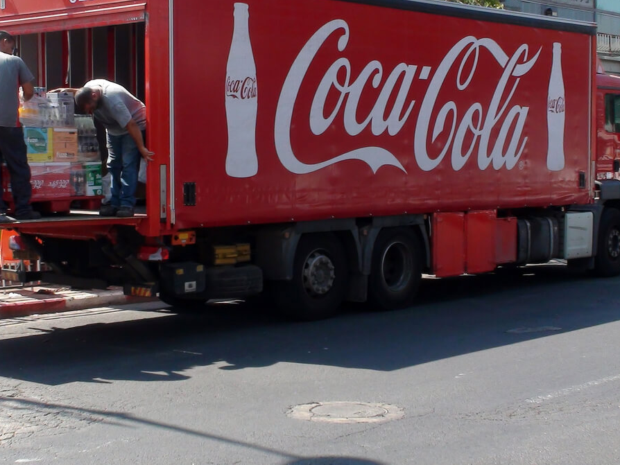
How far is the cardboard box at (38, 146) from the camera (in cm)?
875.0
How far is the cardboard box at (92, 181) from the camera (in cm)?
918.0
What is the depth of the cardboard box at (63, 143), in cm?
900.0
